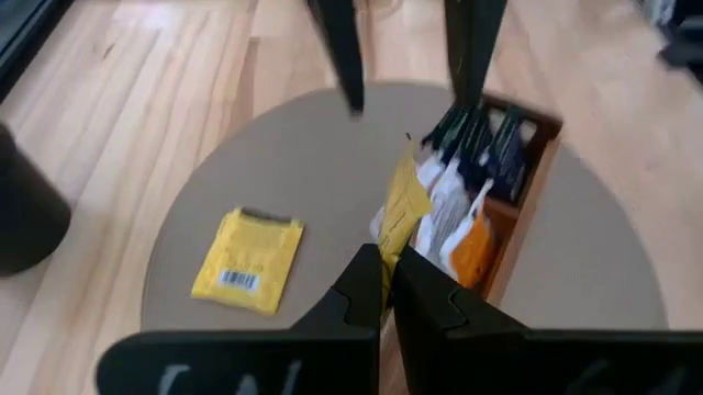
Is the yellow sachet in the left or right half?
left

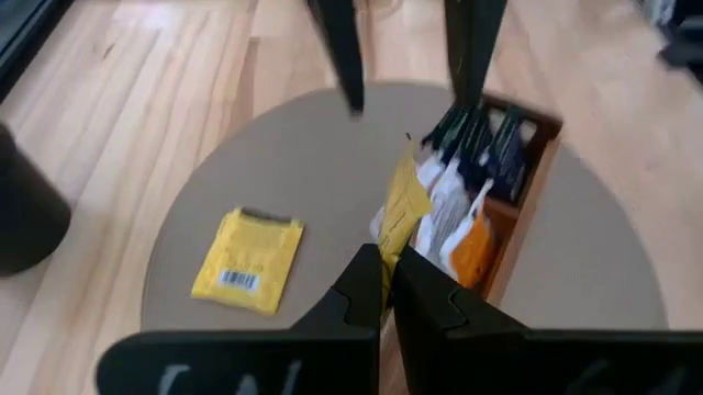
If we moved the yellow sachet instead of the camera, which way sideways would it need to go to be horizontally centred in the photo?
right

